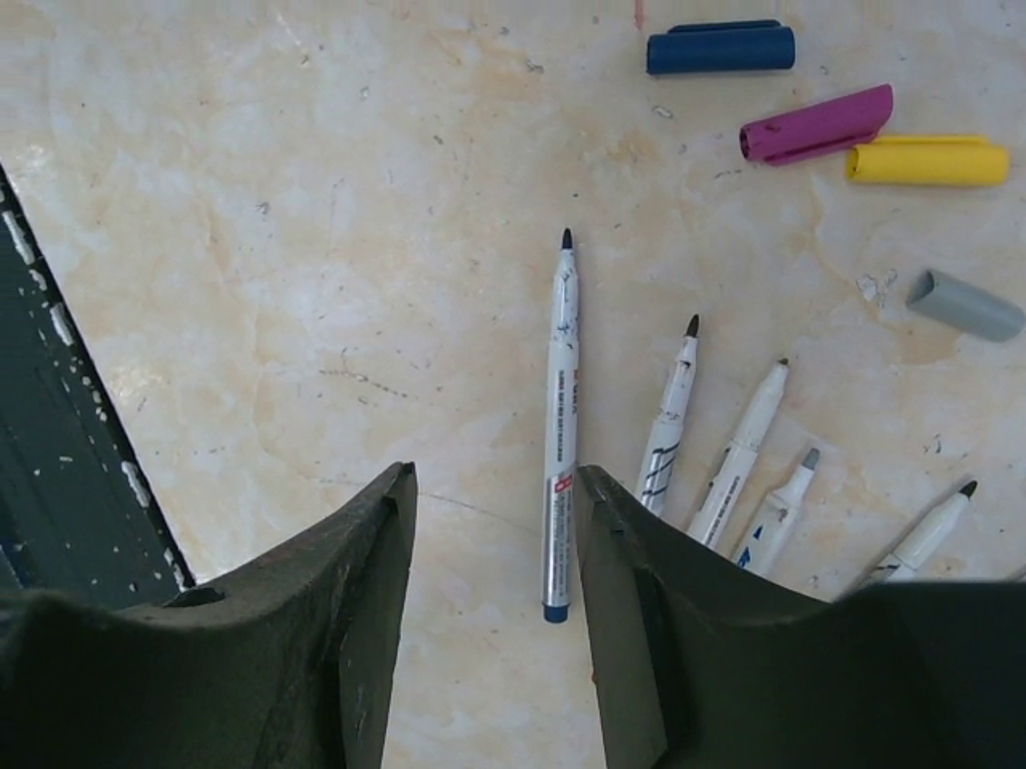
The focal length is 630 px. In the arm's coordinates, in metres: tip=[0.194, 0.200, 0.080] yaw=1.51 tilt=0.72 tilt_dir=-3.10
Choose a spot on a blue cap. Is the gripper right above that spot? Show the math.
Blue cap: at (735, 47)
Where the gripper would land: (516, 417)
Offset right in the picture ≈ 0.063 m
Offset up in the picture ≈ 0.115 m
Picture right, in the arm's axes = (cos(yaw), sin(yaw)) = (cos(1.51), sin(1.51)) = (0.061, 0.998)
Picture up, in the arm's axes = (-sin(yaw), cos(yaw)) = (-0.998, 0.061)
Move = offset right * picture right + offset up * picture up = 0.063 * (0.061, 0.998) + 0.115 * (-0.998, 0.061) = (-0.111, 0.070) m
Goal = tip + move = (0.194, 0.200) + (-0.111, 0.070) = (0.083, 0.270) m
Length of the move = sqrt((-0.111)^2 + 0.070^2) = 0.131 m
Lined up (within 0.02 m)? 0.131 >= 0.02, so no
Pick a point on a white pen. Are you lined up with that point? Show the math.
White pen: at (707, 527)
Where the gripper would land: (516, 417)
Offset right in the picture ≈ 0.065 m
Offset up in the picture ≈ -0.033 m
Picture right, in the arm's axes = (cos(yaw), sin(yaw)) = (cos(1.51), sin(1.51)) = (0.061, 0.998)
Picture up, in the arm's axes = (-sin(yaw), cos(yaw)) = (-0.998, 0.061)
Move = offset right * picture right + offset up * picture up = 0.065 * (0.061, 0.998) + (-0.033) * (-0.998, 0.061) = (0.037, 0.063) m
Goal = tip + move = (0.194, 0.200) + (0.037, 0.063) = (0.231, 0.263) m
Length of the move = sqrt(0.037^2 + 0.063^2) = 0.073 m
Lined up (within 0.02 m)? 0.073 >= 0.02, so no
